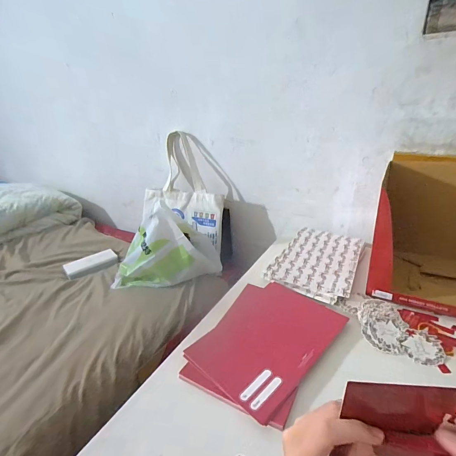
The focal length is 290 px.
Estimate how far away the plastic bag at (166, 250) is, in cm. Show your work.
Opposite edges: (117, 269), (221, 269)
Real size ≈ 31.6 cm
Apparent size = 221 - 117 = 104 px
Depth = focal length · real size / apparent size = 290 · 31.6 / 104 = 88.1 cm
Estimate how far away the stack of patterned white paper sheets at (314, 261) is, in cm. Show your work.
Opposite edges: (266, 268), (351, 292)
Real size ≈ 22.5 cm
Apparent size = √((351 - 266)² + (292 - 268)²) = 88 px
Depth = focal length · real size / apparent size = 290 · 22.5 / 88 = 74.1 cm
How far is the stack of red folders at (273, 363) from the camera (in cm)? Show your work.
Opposite edges: (296, 291), (218, 396)
Real size ≈ 23.3 cm
Apparent size = √((296 - 218)² + (396 - 291)²) = 131 px
Depth = focal length · real size / apparent size = 290 · 23.3 / 131 = 51.6 cm
